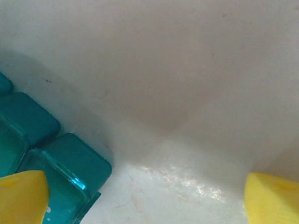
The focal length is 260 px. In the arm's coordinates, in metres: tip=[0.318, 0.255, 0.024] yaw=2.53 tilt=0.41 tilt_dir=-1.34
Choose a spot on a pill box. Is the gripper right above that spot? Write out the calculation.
Pill box: pixel (10, 130)
Spot straight below the gripper: (153, 169)
Offset right in the picture: about -0.048 m
Offset up in the picture: about 0.018 m
Picture right, in the arm's axes = (cos(yaw), sin(yaw)) = (cos(2.53), sin(2.53)) = (-0.819, 0.574)
Picture up, in the arm's axes = (-sin(yaw), cos(yaw)) = (-0.574, -0.819)
Move = offset right * picture right + offset up * picture up = -0.048 * (-0.819, 0.574) + 0.018 * (-0.574, -0.819) = (0.029, -0.042) m
Goal = tip + move = (0.318, 0.255) + (0.029, -0.042) = (0.347, 0.213) m
Distance to move = sqrt(0.029^2 + (-0.042)^2) = 0.051 m
Lined up (within 0.02 m)? 0.051 >= 0.02, so no
